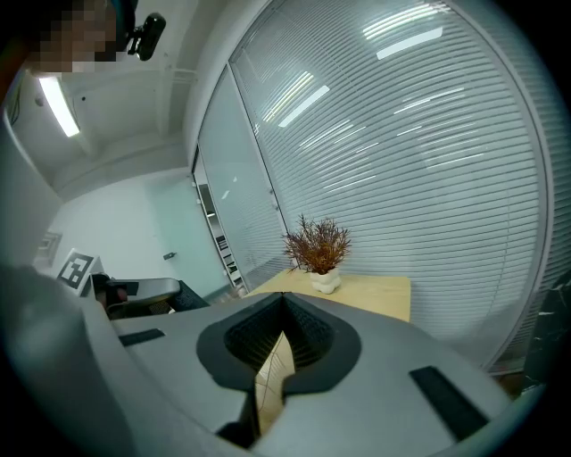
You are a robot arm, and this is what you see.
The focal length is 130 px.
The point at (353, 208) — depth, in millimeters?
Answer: 461mm
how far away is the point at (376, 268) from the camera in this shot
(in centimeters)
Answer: 44.9cm
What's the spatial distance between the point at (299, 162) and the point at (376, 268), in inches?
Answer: 21.6in
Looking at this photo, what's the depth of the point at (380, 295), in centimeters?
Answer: 33.7cm
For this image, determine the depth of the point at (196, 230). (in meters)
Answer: 2.139m
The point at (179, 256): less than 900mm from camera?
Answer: nope
